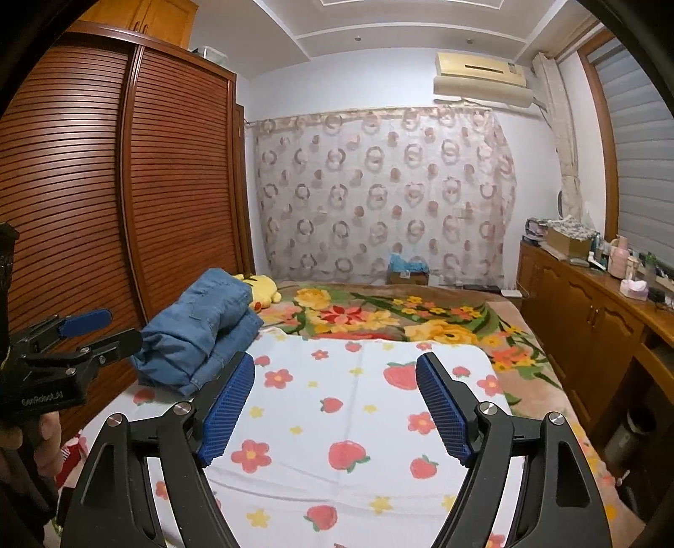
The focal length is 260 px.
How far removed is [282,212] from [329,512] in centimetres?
202.9

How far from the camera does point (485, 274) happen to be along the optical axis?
171.7cm

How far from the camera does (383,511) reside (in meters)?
0.157

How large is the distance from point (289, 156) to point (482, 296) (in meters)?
1.670

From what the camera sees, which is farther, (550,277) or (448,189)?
(448,189)

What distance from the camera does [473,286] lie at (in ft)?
5.661

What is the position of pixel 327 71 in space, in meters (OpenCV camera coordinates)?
(-0.023, -1.753, 1.541)

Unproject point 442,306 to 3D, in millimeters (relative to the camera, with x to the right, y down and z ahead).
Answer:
(515, 61, 1129)

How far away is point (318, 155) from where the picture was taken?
1.786 m

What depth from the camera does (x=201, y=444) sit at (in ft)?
0.205

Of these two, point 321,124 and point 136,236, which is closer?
point 136,236

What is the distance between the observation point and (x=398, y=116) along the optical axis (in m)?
1.551

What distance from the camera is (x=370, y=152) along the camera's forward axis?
1.695 m

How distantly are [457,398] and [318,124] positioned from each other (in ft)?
6.886

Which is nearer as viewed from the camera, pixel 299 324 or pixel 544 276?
pixel 299 324

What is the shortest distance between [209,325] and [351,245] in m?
1.683

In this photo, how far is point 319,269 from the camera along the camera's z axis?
2.057 m

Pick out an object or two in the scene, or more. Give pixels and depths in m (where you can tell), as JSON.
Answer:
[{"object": "jeans", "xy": [198, 337]}, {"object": "yellow plush toy", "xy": [261, 291], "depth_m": 1.085}, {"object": "floral blanket", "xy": [400, 316], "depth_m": 1.050}, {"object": "cluttered wooden sideboard", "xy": [590, 304]}]
